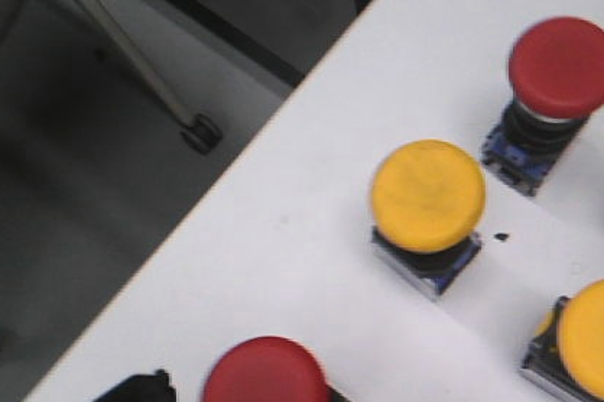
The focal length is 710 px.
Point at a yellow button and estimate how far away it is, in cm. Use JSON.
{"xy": [429, 187], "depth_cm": 25.8}
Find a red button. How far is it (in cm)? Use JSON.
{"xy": [564, 64], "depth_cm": 26.1}
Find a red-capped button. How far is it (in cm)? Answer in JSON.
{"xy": [266, 391], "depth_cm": 22.8}
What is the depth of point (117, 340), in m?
0.307
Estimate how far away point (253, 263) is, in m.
0.315
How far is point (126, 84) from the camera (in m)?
1.074
